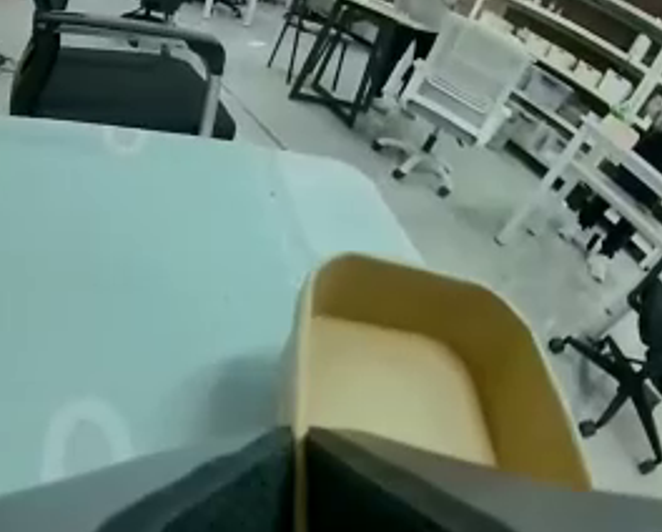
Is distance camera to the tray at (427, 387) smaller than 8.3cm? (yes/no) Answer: no
